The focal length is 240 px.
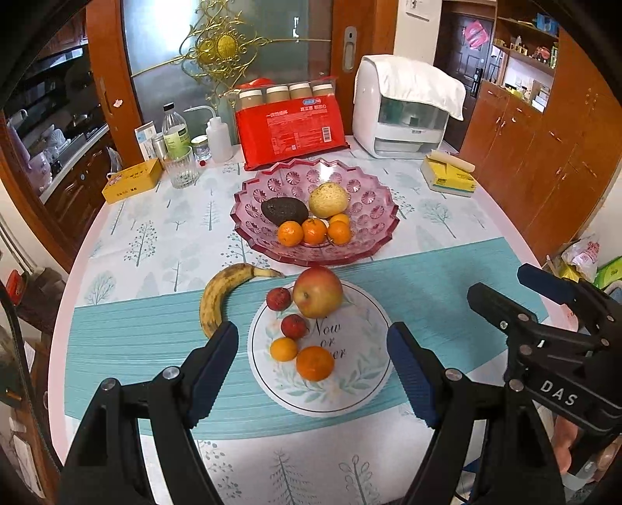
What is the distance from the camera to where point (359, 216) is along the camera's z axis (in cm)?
42.8

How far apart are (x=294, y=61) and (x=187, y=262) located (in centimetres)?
63.2

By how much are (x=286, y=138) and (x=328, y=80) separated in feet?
0.708

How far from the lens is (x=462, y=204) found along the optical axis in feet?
1.656

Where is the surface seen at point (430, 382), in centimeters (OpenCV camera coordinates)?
(4.2, 4.2, 6.8)

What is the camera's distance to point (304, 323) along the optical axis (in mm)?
303

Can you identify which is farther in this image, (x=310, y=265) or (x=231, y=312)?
(x=231, y=312)

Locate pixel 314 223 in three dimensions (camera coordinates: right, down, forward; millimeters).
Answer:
(8, -65, 385)

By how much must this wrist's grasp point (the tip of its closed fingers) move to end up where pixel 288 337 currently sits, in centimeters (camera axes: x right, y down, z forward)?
(-2.7, 6.0, 16.6)

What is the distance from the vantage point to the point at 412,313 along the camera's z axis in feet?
1.102

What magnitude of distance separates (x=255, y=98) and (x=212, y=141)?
0.552 feet

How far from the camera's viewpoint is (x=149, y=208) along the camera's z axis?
478 mm

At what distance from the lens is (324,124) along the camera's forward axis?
54.3cm

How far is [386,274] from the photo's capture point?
37.8 cm

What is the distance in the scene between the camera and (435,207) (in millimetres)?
489

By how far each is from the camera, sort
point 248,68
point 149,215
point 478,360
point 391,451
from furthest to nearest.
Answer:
1. point 248,68
2. point 149,215
3. point 478,360
4. point 391,451

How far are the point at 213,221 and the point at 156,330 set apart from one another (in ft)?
0.785

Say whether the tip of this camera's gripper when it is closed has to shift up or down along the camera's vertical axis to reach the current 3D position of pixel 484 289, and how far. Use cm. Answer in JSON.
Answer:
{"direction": "up", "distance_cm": 1.8}

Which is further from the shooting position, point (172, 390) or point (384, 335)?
point (384, 335)

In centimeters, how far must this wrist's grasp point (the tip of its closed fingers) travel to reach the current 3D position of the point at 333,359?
16.7

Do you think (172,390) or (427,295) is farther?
(427,295)

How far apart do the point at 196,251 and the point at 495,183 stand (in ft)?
7.275

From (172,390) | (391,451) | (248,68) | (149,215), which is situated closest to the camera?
(172,390)

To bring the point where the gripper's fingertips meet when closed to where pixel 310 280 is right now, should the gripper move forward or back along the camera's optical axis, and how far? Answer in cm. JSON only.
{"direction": "forward", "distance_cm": 17.0}

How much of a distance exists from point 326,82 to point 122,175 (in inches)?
24.90

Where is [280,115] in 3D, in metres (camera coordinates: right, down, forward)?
(-0.068, -0.348, 0.485)

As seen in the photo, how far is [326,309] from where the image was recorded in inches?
11.72
